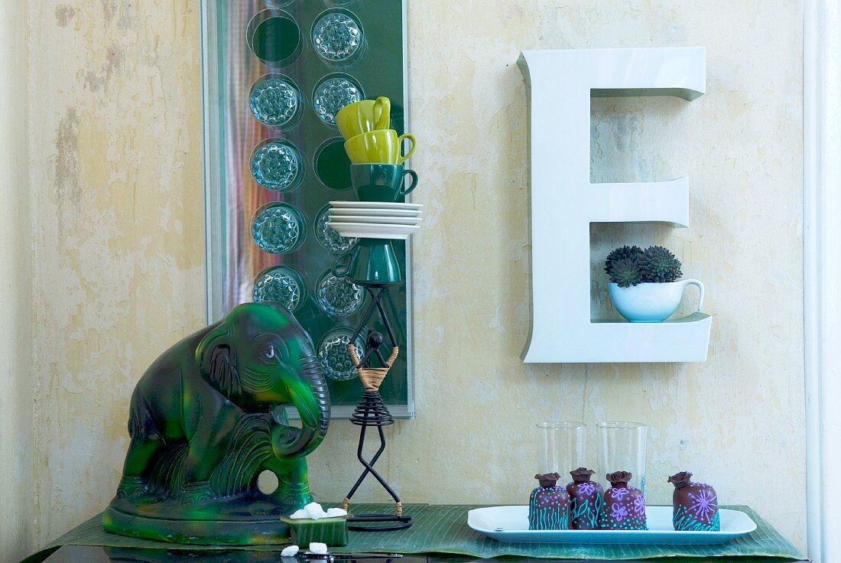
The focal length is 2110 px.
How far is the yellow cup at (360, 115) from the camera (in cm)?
261.6
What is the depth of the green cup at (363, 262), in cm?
261.6
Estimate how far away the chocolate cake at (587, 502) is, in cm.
254.2
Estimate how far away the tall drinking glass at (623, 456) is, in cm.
259.9
